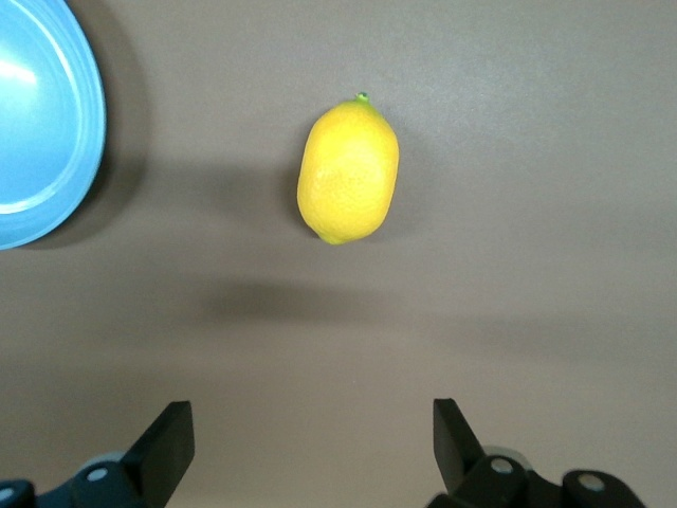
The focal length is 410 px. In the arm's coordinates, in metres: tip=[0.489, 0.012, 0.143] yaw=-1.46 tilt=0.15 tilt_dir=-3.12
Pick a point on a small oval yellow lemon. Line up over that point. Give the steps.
Small oval yellow lemon: pixel (347, 169)
Where the gripper would land: (327, 282)
Error right in the image ≈ 0.015 m
Error up in the image ≈ 0.086 m
Image right, in the arm's axes = (cos(yaw), sin(yaw)) = (cos(-1.46), sin(-1.46)) = (0.111, -0.994)
Image up, in the arm's axes = (-sin(yaw), cos(yaw)) = (0.994, 0.111)
Move = error right · image right + error up · image up = 0.015 · (0.111, -0.994) + 0.086 · (0.994, 0.111) = (0.087, -0.005) m
Target = tip + move = (0.489, 0.012) + (0.087, -0.005) = (0.576, 0.007) m
Length of the move = √(0.087² + (-0.005)²) = 0.087 m
Lined up to begin with (within 0.02 m)? 0.087 ≥ 0.02, so no
